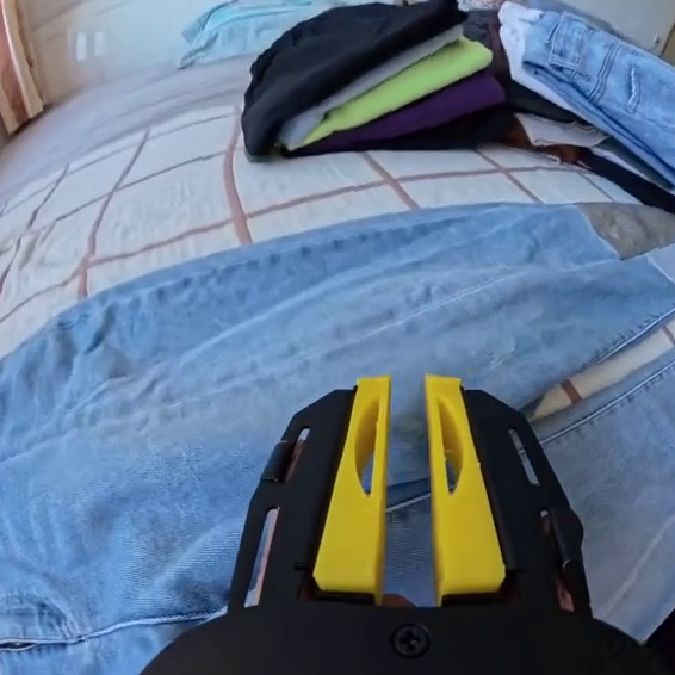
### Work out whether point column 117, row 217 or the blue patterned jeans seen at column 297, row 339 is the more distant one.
I think point column 117, row 217.

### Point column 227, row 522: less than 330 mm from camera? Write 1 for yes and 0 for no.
1

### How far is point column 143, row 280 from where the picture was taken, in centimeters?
I'd say 29.9 cm.

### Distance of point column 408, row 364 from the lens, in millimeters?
Depth: 241 mm.

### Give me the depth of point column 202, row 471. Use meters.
About 0.185 m from the camera.

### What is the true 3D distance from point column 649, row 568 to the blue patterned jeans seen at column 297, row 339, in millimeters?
I'd say 337 mm.

